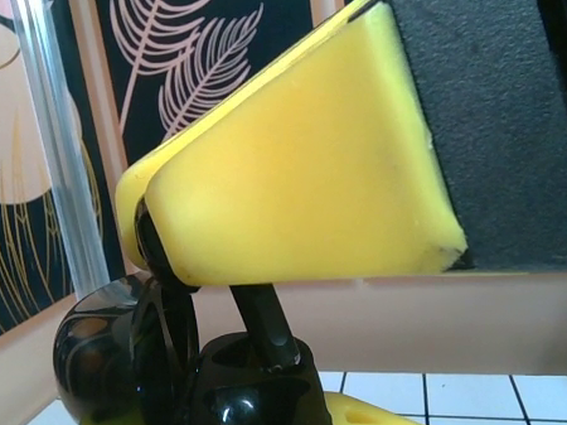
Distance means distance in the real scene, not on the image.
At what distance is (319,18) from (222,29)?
13.2 centimetres

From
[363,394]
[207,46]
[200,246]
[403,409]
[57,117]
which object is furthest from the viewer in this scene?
[57,117]

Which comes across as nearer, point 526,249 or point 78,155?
point 526,249

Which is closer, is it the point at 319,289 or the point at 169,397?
the point at 169,397

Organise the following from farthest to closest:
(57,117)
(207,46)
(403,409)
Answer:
(57,117), (207,46), (403,409)

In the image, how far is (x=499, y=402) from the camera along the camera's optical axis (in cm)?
56.0

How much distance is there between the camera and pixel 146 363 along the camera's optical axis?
0.062 m

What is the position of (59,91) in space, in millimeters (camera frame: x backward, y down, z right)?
(-744, -184, -340)

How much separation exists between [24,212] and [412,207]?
0.747 m

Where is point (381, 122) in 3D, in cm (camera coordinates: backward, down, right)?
(-6.1, -1.1, 1.2)

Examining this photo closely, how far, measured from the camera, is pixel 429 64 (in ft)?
0.209

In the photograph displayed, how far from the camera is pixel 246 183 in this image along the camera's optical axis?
0.061 meters

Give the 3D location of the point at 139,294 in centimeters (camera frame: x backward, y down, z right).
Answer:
(-7.2, 1.2, -2.1)

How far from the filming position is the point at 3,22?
0.691 meters

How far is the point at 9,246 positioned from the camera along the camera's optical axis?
66.4cm

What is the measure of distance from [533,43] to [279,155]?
0.042 m

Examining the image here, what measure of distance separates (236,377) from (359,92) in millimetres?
44

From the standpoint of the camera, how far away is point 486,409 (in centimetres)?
55.2

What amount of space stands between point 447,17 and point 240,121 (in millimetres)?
30

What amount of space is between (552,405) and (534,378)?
0.185 ft

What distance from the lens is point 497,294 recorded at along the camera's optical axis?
67.4 cm

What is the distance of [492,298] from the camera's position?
67.7cm

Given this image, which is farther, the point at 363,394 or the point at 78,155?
the point at 78,155
